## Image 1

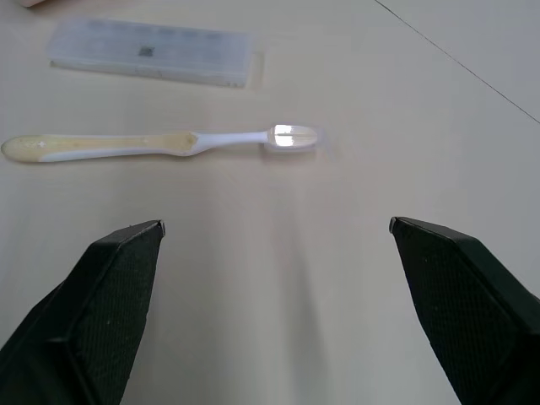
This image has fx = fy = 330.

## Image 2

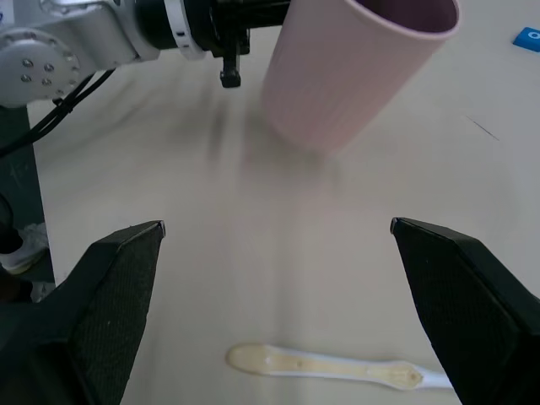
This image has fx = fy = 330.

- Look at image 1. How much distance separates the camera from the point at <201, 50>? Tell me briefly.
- About 23.7 cm.
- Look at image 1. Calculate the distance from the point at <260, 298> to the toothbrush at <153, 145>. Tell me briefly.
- Looks like 10.8 cm.
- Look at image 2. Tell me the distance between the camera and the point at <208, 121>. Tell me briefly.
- 31.1 cm or so.
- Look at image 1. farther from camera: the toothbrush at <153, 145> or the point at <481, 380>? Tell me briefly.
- Looks like the toothbrush at <153, 145>.
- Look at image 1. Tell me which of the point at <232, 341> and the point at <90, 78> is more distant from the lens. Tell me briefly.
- I think the point at <90, 78>.
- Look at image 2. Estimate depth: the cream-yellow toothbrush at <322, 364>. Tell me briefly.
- Its depth is about 21.5 cm.
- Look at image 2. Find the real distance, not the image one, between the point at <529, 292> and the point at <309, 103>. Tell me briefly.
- Close to 16.9 cm.
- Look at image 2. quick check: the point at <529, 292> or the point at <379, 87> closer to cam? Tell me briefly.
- The point at <529, 292> is the nearer one.
